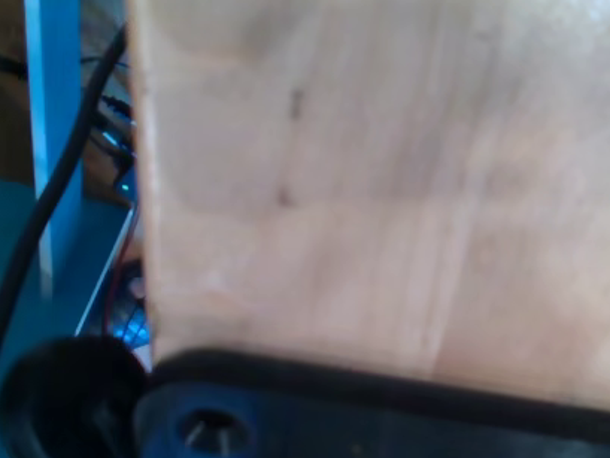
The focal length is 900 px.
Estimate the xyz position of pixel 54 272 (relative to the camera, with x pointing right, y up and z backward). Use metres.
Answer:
(-0.283, -0.049, -1.047)

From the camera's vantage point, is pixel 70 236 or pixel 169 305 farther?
pixel 70 236

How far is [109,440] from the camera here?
14.3cm

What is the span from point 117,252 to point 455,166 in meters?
1.016

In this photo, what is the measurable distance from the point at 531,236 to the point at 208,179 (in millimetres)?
41

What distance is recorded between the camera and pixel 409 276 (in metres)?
0.119

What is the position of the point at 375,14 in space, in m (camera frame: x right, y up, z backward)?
(0.007, 0.023, -0.097)

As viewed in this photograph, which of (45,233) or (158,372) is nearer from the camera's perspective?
(158,372)

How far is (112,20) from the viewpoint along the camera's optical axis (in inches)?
36.76

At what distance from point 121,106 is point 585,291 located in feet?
3.026

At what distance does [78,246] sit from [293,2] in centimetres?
103.0

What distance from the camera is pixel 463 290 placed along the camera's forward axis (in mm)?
119

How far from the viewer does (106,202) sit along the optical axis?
113.7 cm

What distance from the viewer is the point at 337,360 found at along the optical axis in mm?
131

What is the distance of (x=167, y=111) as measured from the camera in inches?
4.26

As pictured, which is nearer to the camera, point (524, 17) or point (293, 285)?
point (524, 17)

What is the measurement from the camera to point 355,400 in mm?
130
